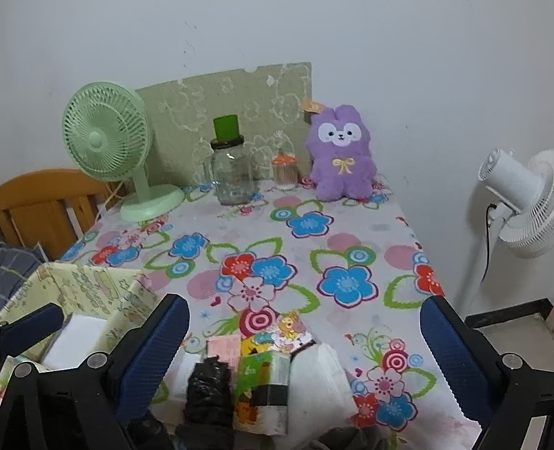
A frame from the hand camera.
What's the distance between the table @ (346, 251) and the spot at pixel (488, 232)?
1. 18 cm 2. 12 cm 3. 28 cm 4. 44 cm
4
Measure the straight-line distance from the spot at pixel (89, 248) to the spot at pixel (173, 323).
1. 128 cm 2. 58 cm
2
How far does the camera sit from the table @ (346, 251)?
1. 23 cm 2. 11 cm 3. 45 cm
3
